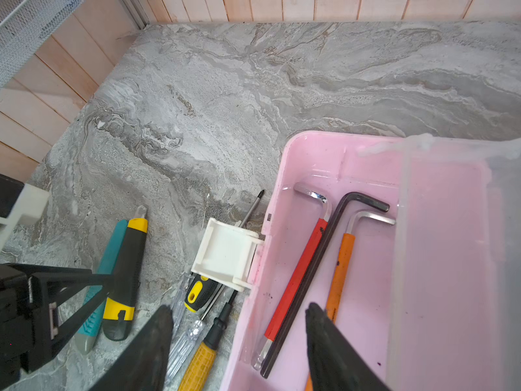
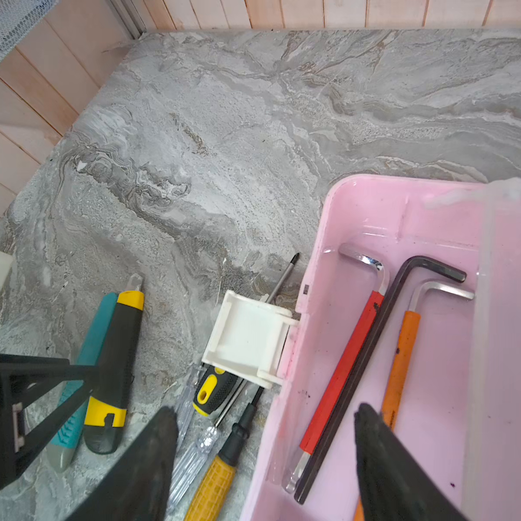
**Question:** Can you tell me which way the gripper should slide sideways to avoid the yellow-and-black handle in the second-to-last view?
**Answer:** right

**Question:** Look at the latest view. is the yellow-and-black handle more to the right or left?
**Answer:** left

